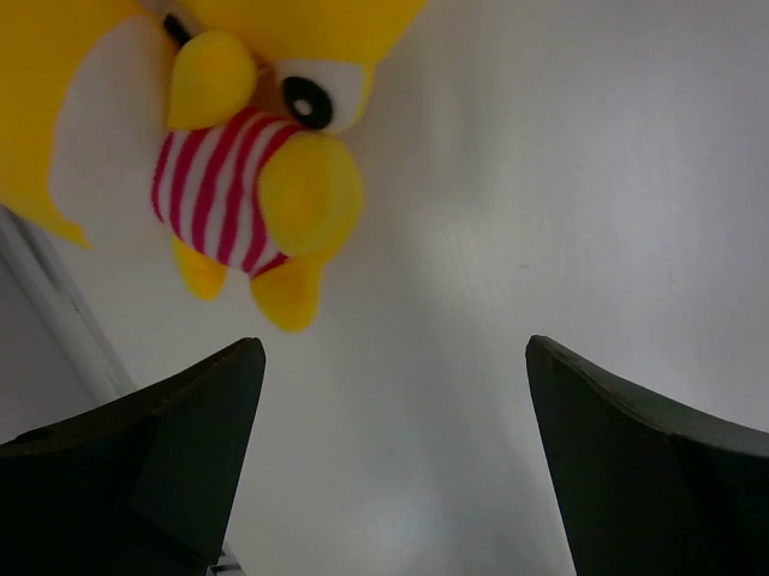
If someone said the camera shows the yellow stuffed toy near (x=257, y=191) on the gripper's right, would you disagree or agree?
disagree
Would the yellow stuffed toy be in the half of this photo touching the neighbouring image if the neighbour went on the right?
no
